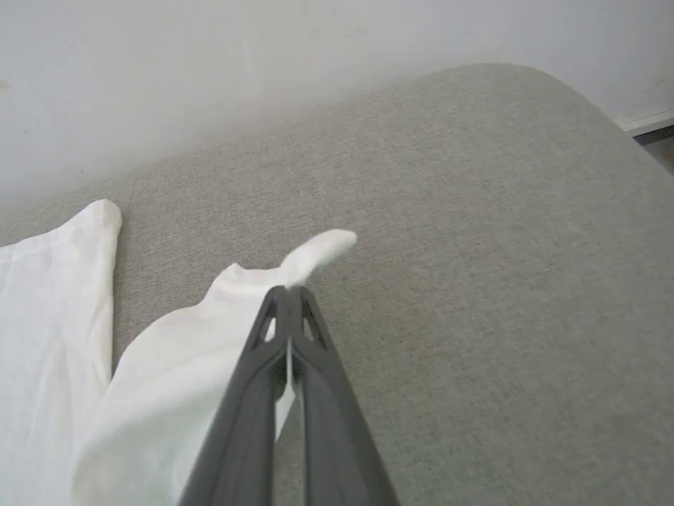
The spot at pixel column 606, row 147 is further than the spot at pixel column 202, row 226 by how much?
It's 42 millimetres deeper.
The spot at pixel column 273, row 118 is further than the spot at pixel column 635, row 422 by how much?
It's 196 millimetres deeper.
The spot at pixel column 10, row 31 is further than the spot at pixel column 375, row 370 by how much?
It's 43 millimetres deeper.
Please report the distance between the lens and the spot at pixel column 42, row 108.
Depth: 259 millimetres.
